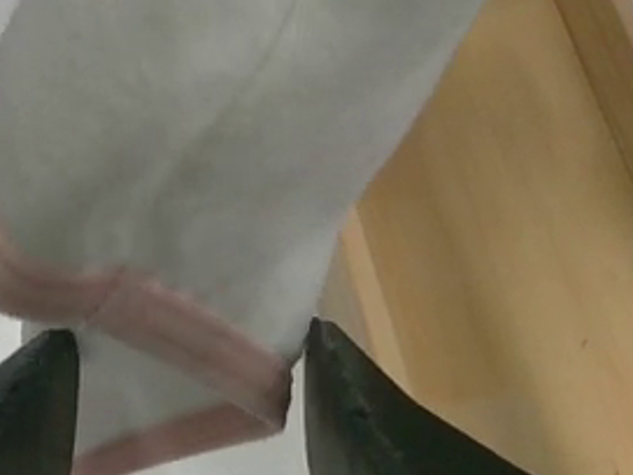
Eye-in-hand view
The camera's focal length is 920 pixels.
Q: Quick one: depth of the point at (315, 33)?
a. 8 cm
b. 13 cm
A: b. 13 cm
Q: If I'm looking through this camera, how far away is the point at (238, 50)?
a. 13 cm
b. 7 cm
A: a. 13 cm
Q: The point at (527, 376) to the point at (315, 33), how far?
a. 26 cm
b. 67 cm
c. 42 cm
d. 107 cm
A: c. 42 cm
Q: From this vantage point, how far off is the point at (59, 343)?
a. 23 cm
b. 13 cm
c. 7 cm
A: b. 13 cm
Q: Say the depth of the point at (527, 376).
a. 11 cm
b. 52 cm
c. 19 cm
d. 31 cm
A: b. 52 cm
